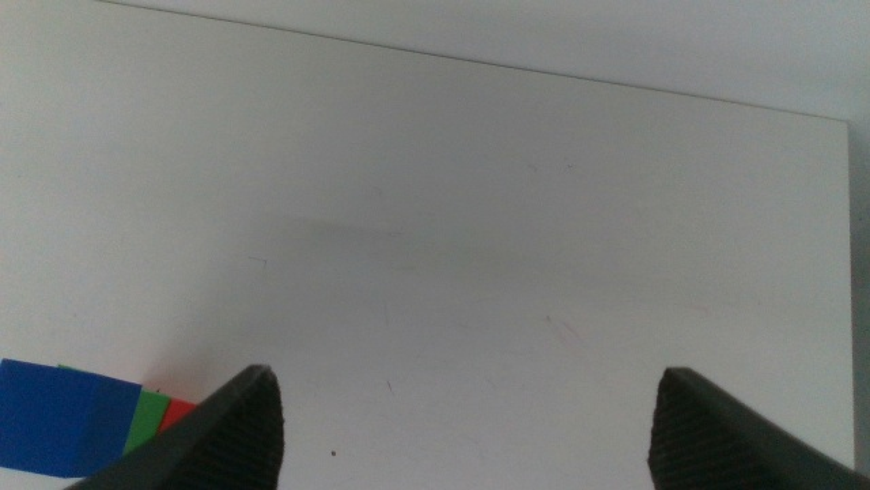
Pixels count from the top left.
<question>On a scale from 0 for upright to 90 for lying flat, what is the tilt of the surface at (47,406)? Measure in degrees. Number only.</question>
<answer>82</answer>
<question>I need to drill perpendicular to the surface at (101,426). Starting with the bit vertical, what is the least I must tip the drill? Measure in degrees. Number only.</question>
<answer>65</answer>
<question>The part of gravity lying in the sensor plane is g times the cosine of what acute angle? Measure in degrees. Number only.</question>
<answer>72</answer>
